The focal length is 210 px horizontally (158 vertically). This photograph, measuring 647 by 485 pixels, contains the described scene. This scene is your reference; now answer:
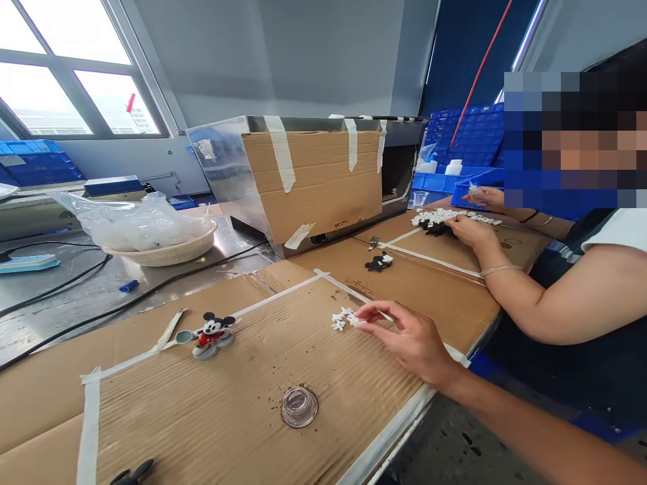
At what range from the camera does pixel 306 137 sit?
1.313 ft

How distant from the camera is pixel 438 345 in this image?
0.752ft

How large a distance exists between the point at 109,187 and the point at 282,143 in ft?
3.535

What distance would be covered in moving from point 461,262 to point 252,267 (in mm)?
514

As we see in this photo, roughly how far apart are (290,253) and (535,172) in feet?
3.099

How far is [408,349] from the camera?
0.227 meters

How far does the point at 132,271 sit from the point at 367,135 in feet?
2.445

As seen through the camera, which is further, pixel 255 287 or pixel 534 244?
pixel 534 244

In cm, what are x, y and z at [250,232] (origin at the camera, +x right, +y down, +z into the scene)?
(-25.3, -4.7, 73.2)

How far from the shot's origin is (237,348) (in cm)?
31.9

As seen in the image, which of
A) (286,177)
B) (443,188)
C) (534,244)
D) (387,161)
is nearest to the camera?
(286,177)

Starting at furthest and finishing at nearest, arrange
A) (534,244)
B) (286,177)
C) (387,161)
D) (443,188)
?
1. (443,188)
2. (387,161)
3. (534,244)
4. (286,177)

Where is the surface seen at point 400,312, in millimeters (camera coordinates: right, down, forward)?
(89, 108, 242)

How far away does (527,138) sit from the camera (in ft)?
2.456

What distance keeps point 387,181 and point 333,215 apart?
412 millimetres

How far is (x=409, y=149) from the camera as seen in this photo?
0.692m

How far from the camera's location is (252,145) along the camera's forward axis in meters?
0.358

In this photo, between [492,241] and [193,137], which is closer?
[492,241]

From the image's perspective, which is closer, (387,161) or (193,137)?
(193,137)

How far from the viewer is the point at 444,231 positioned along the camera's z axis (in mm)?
608

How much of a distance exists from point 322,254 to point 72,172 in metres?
3.071

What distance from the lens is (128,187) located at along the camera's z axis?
3.323 feet

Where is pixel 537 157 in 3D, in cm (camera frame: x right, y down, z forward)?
(74.9, -39.6, 72.8)
